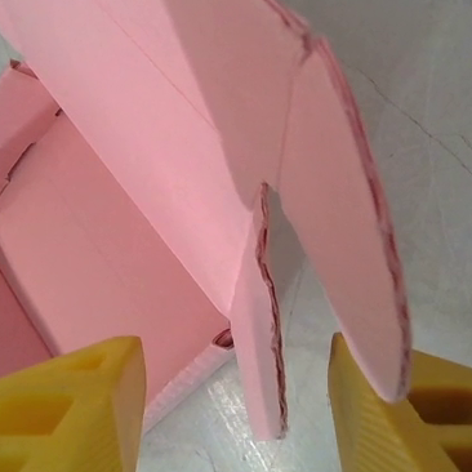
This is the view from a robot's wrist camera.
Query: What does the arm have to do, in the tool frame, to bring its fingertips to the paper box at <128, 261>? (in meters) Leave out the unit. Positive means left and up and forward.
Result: [0.048, -0.069, 0.126]
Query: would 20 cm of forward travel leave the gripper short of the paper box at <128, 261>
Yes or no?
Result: No
